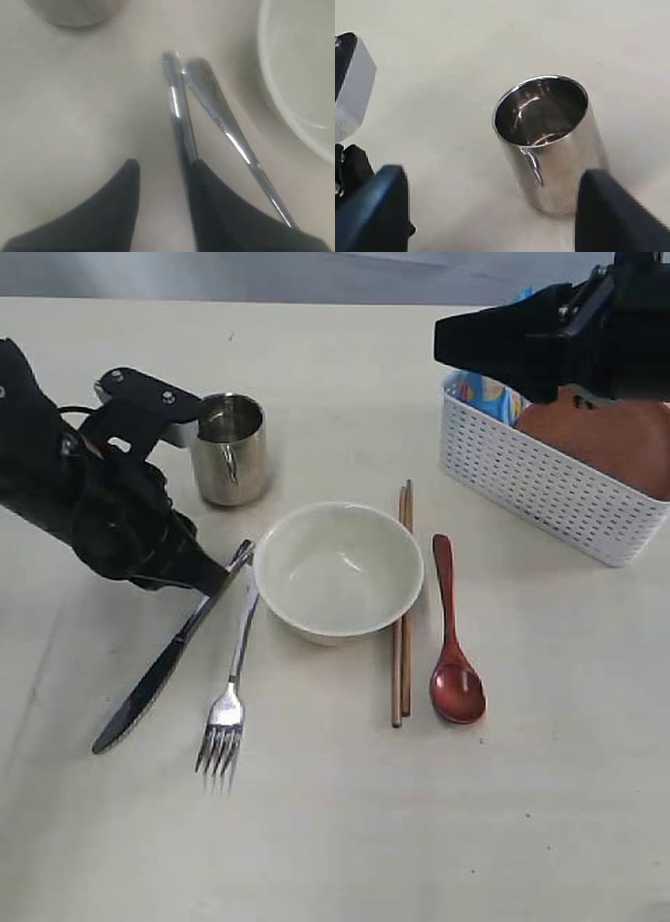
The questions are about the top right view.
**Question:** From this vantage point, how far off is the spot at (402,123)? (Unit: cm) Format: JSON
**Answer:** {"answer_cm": 52.5}

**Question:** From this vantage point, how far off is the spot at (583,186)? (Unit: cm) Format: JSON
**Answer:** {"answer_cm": 11.5}

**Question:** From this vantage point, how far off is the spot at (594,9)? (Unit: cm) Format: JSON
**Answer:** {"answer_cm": 55.0}

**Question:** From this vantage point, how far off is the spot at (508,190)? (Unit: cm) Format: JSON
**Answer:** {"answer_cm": 42.8}

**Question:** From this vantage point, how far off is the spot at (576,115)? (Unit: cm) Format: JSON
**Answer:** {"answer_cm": 36.7}

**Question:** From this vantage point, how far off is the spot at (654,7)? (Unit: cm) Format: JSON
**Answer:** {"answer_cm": 52.2}

